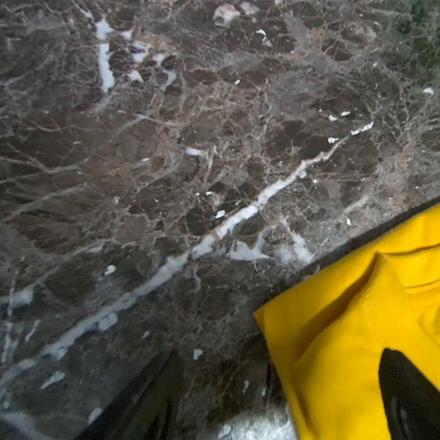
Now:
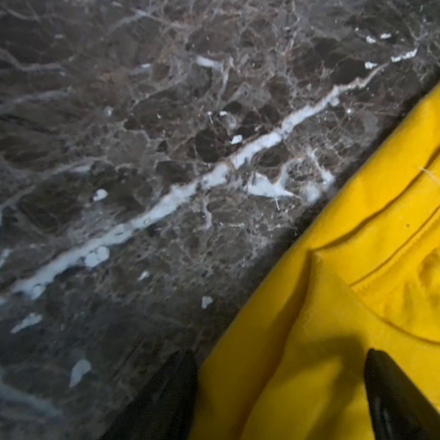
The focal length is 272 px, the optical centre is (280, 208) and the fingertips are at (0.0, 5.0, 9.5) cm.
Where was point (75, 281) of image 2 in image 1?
[90, 343]
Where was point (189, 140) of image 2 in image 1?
[181, 218]
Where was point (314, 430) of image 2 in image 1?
out of view
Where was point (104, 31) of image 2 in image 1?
[112, 134]
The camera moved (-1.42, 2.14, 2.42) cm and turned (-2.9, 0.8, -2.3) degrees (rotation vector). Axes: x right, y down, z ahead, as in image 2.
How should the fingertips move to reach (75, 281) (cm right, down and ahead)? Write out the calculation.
Same point in image 1: (90, 343)
Lens distortion: small, but non-square pixels can throw off triangulation
Depth ~ 9.4 cm
Right of the camera = (x - centre x) * depth / focal length = (75 - 280) * 9.4 / 272 = -7.1 cm
Down from the camera = (y - centre y) * depth / focal length = (281 - 208) * 9.4 / 272 = 2.5 cm
From the fingertips = (right, down, depth) - fingertips = (-7.1, 2.5, 9.4) - (0.0, 5.0, 9.5) = (-7.1, -2.5, -0.1) cm
Would closing now pinch that exact spot? no
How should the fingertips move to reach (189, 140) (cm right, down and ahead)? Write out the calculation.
Same point in image 1: (181, 218)
Lens distortion: small, but non-square pixels can throw off triangulation
Depth ~ 10.9 cm
Right of the camera ~ -3.6 cm
Down from the camera ~ -2.5 cm
From the fingertips = (right, down, depth) - fingertips = (-3.6, -2.5, 10.9) - (0.0, 5.0, 9.5) = (-3.6, -7.5, 1.4) cm
Would closing now pinch that exact spot? no
